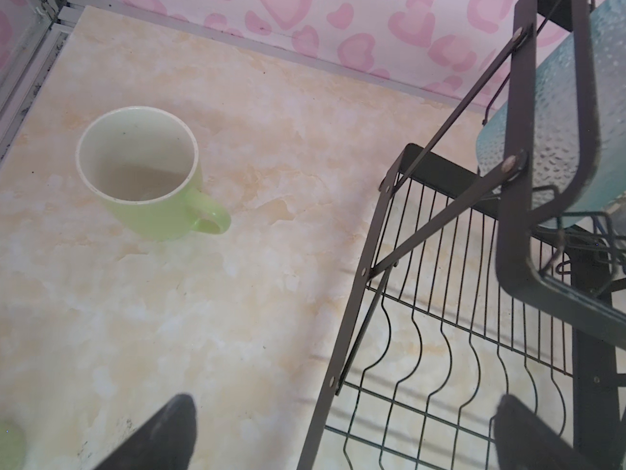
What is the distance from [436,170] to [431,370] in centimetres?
21.2

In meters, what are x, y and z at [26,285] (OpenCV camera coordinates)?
(-0.250, 0.041, 0.310)

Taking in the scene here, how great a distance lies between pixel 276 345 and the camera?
1.075 feet

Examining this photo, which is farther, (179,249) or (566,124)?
(179,249)

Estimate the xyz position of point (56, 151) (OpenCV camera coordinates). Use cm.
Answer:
(-26.1, -8.0, 35.6)

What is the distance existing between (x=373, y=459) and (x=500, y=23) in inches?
20.43

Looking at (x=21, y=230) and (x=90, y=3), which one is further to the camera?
(x=90, y=3)

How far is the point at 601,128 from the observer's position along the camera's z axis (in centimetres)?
12.7

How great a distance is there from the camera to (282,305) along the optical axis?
1.122ft

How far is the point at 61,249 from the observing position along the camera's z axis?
0.324 m

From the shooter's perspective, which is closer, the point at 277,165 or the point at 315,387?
the point at 315,387

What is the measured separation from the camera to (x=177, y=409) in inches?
3.57

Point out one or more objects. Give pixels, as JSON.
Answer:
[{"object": "pale-green mug", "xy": [142, 190]}]

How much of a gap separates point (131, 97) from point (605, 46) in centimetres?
43.4

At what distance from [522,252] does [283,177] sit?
1.016ft

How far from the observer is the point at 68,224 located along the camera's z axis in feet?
1.092

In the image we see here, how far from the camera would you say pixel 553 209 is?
107 millimetres

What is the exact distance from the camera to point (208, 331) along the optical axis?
32.2 cm
